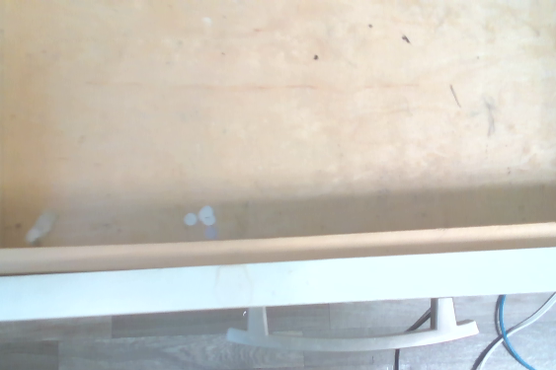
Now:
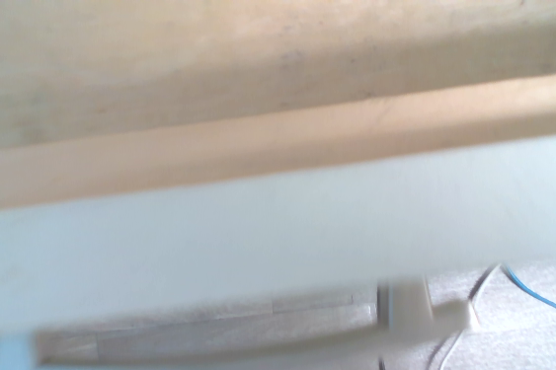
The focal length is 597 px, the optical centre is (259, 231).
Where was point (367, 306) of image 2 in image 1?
[386, 367]
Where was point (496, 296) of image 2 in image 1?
[497, 367]
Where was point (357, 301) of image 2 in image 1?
[377, 362]
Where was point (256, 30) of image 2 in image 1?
[365, 177]
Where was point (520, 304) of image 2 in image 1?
out of view
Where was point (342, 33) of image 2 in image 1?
[410, 182]
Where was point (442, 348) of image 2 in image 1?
out of view
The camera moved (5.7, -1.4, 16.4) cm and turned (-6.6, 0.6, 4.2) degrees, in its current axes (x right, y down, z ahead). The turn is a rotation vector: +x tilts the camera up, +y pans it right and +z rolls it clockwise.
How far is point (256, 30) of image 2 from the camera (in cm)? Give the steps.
Match in image 1: (365, 177)
Lens distortion: small
With the camera's turn undone = (365, 177) rotated by (6.6, -0.6, -4.2) degrees = (354, 99)
Disparity in x = 354 - 256 = 98 px
Pixels from centre = 354 - 259 = 95 px
Depth = (focal length × move right - pixels from centre × move ahead) / disparity = (597 × 5.7 - 95 × 16.4) / 98 = (3402.9 - 1558) / 98 = 1844.9 / 98 = 18.8 cm
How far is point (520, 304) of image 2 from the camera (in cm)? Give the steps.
Match in image 1: out of view, so can't triangulate
Estimated depth ≈ 87.0 cm
